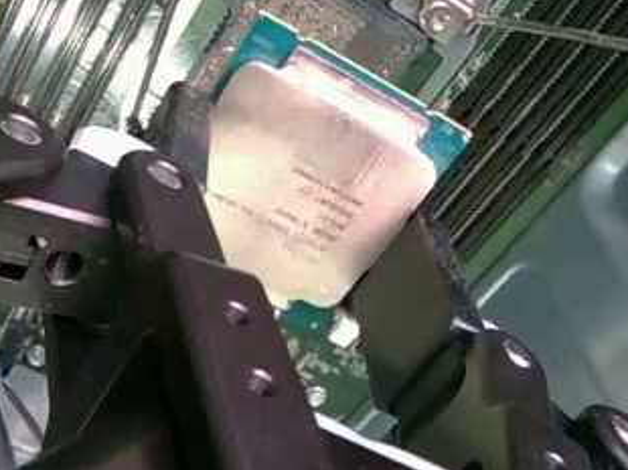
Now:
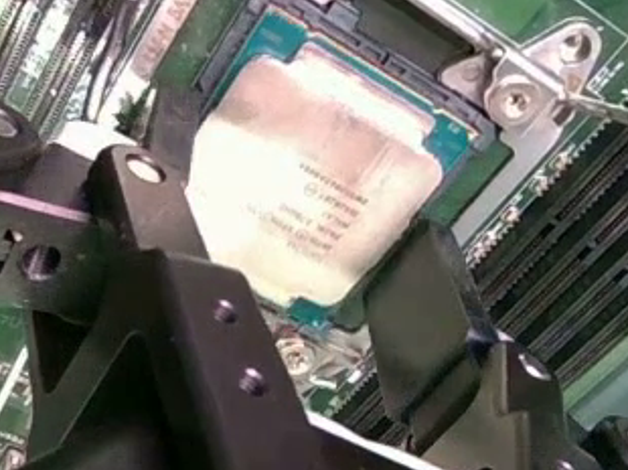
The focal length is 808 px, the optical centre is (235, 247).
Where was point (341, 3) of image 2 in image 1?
out of view
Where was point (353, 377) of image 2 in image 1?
hidden
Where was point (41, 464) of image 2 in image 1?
on the gripper
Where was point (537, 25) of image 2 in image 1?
out of view
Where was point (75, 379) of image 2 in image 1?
on the gripper
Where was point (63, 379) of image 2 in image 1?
on the gripper
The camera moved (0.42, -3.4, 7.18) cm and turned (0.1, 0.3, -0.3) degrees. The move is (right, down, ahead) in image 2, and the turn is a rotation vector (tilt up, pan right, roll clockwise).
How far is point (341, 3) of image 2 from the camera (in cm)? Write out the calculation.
In image 1: out of view, so can't triangulate
Depth by eye ≈ 13.7 cm
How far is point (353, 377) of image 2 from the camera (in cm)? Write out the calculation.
In image 1: hidden, so can't triangulate
Depth by eye ≈ 18.2 cm
